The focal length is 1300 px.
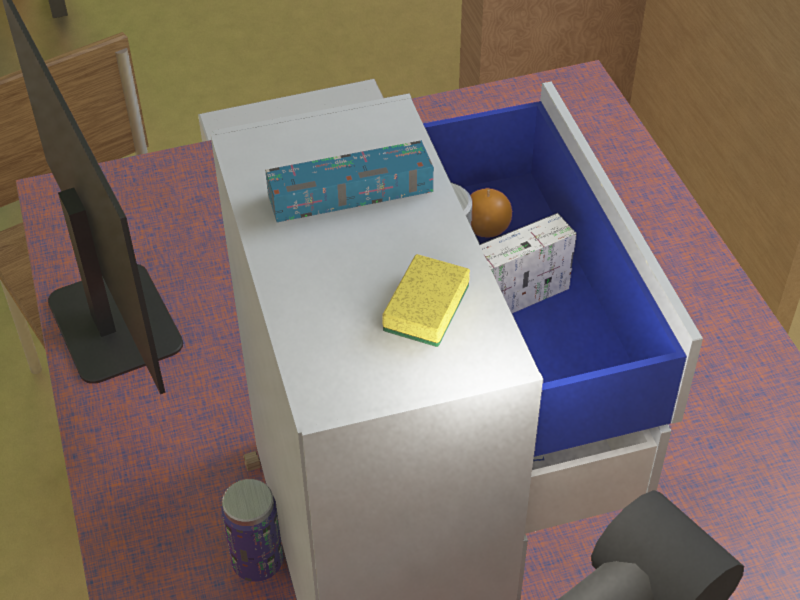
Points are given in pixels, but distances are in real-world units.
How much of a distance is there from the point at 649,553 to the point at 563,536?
0.590m

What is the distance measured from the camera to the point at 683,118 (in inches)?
124.97

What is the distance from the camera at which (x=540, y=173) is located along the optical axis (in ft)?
5.371

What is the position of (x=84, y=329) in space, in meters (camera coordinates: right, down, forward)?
(-0.509, 0.048, 2.099)

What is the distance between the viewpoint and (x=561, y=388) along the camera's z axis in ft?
4.269

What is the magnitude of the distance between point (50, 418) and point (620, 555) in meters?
2.157

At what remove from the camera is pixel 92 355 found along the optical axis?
2062mm

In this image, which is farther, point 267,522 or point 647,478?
point 267,522

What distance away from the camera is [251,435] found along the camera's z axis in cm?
196.6

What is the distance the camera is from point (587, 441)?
54.53 inches

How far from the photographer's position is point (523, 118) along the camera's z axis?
1.602 metres

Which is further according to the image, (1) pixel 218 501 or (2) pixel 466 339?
(1) pixel 218 501

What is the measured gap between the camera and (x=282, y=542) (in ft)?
5.990

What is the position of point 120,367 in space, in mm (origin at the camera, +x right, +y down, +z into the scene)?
(-439, 106, 2045)

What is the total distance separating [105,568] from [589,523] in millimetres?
684

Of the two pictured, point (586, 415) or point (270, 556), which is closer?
point (586, 415)

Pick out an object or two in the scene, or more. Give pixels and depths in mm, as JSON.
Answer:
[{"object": "sponge", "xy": [426, 300], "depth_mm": 1292}, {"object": "monitor", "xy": [94, 244], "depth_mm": 1959}]

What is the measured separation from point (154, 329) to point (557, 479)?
2.935ft
